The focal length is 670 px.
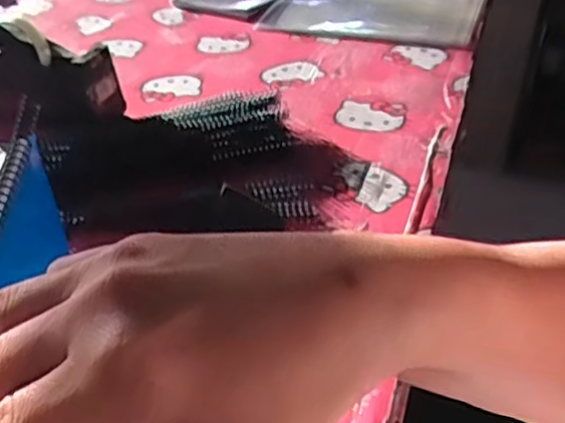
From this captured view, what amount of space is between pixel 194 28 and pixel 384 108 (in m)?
0.36

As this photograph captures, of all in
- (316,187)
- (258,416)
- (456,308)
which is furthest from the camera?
(316,187)

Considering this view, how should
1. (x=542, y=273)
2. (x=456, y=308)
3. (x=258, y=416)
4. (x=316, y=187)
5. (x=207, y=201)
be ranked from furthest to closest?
(x=316, y=187)
(x=207, y=201)
(x=542, y=273)
(x=456, y=308)
(x=258, y=416)

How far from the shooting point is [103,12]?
1083 mm

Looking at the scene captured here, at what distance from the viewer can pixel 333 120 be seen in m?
0.79

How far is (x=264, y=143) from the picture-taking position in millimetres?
705

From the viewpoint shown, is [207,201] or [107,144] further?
[107,144]

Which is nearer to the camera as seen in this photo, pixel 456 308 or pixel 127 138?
pixel 456 308

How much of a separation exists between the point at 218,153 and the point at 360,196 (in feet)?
0.50

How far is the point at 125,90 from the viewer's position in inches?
32.64

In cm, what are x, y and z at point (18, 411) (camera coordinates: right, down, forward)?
(-6.7, 5.1, 16.4)

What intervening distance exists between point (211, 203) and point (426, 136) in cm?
28.0

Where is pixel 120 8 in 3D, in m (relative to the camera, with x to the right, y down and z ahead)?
(-0.268, -0.339, 1.091)

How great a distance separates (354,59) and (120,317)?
79.8 cm

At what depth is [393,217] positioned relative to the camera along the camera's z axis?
0.66m

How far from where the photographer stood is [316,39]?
0.98 m

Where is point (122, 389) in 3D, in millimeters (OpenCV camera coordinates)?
(-38, 42, 154)

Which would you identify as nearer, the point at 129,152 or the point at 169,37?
the point at 129,152

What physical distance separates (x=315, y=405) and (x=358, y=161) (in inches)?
22.10

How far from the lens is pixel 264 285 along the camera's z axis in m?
0.18

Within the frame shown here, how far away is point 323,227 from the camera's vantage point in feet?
2.10

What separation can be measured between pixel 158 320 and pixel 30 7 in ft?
3.66

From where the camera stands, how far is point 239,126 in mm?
727
